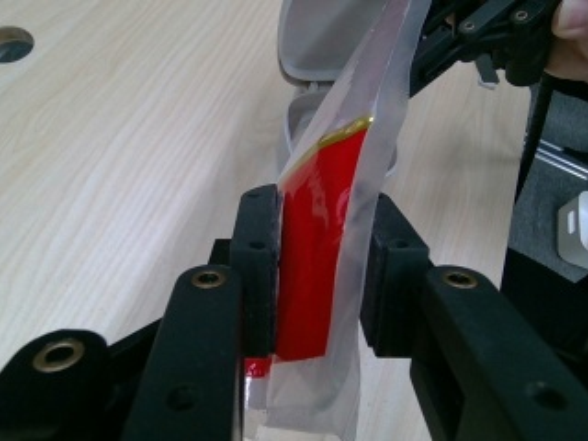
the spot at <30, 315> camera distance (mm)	281
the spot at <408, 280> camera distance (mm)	84
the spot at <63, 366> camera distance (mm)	58
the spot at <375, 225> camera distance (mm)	93
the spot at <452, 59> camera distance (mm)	217
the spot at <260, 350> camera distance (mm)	89
